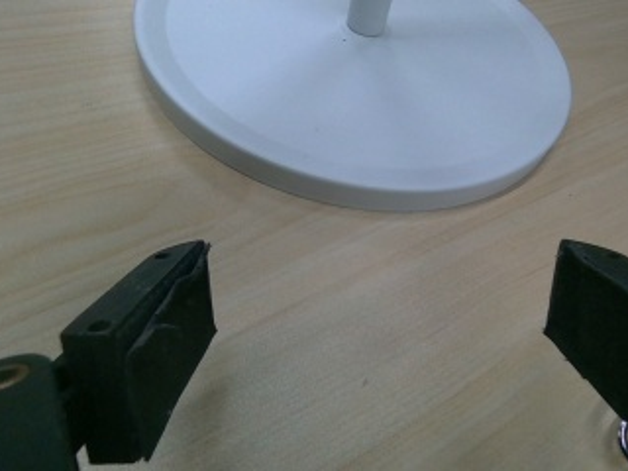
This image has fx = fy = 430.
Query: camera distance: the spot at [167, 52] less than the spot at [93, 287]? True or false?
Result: False
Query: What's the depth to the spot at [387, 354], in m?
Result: 0.130 meters, roughly.
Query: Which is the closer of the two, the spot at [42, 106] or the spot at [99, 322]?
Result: The spot at [99, 322], by the look of it.
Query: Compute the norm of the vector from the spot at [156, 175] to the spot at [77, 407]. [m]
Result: About 0.106 meters, straight-line.
